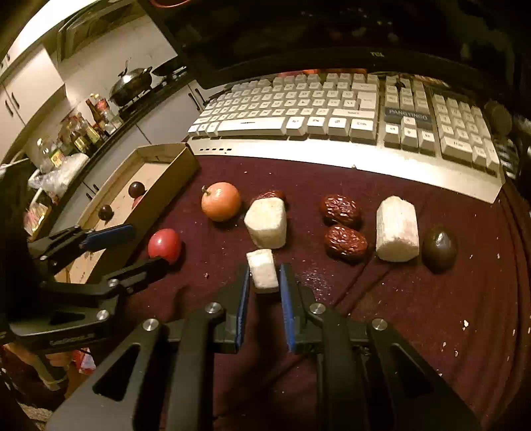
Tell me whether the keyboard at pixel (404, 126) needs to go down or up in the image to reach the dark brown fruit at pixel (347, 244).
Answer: Down
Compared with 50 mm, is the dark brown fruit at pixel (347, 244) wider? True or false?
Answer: False
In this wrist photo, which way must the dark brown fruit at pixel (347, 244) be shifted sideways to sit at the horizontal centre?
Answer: Left
